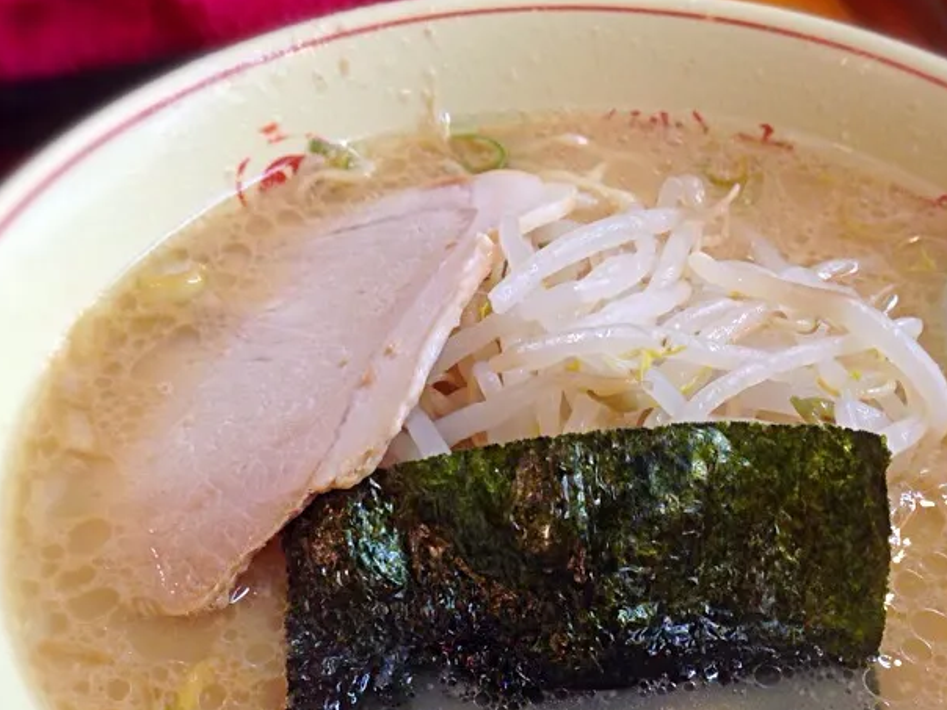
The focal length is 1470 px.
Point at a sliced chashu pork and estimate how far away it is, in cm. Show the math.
Position in the image: (306, 381)
Edge pixels: (127, 591), (504, 171)
Apparent size = sqrt((504 - 127)**2 + (591 - 171)**2) = 564 px
True size ~ 8.7 cm
Depth = focal length * true size / apparent size = 1470 * 8.7 / 564 = 22.7 cm
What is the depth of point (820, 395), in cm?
22.9
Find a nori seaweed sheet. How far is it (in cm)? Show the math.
Position in the image: (579, 577)
Edge pixels: (287, 633), (885, 521)
Apparent size = sqrt((885 - 287)**2 + (633 - 521)**2) = 608 px
True size ~ 8.2 cm
Depth = focal length * true size / apparent size = 1470 * 8.2 / 608 = 19.8 cm
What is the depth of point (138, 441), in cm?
22.9
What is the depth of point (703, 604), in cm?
20.0
